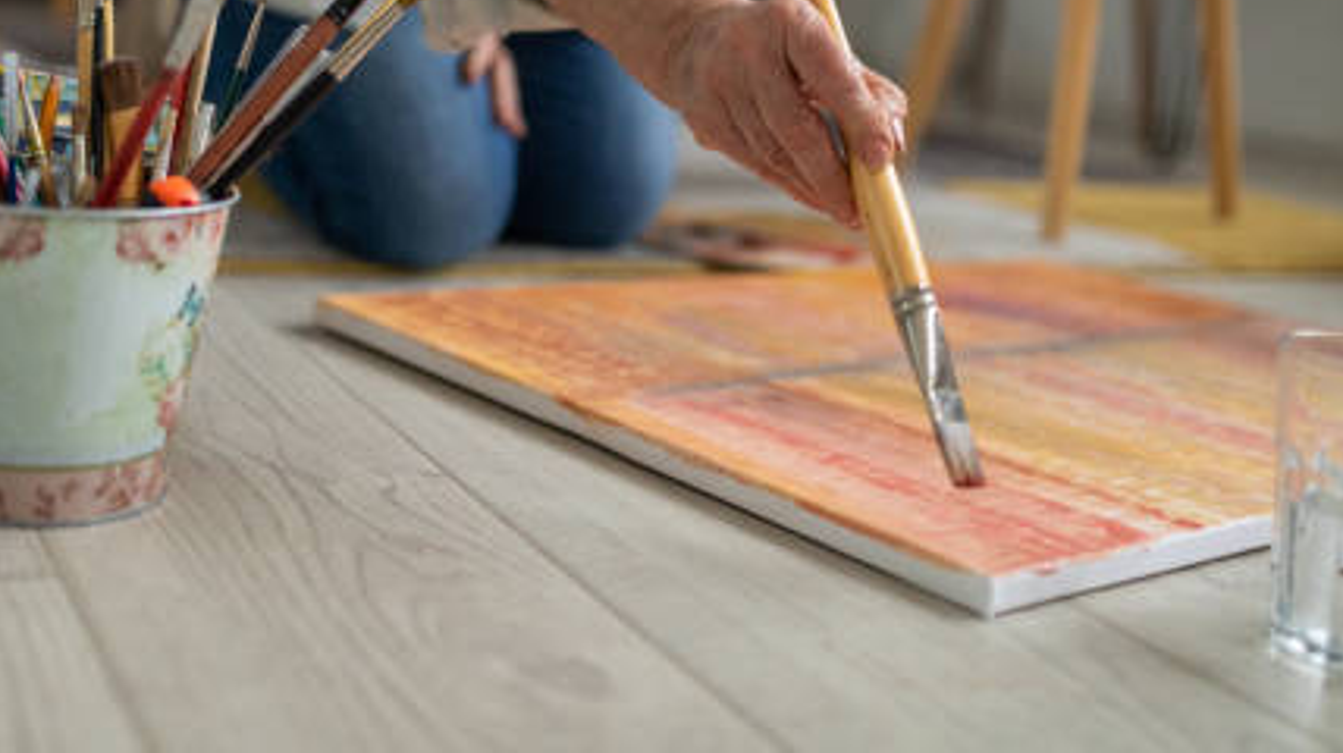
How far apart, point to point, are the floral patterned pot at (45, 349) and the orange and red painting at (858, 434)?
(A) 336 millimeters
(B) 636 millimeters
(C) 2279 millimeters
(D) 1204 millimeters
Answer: A
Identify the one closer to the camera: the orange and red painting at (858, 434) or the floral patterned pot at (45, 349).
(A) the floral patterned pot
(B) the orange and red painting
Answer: A
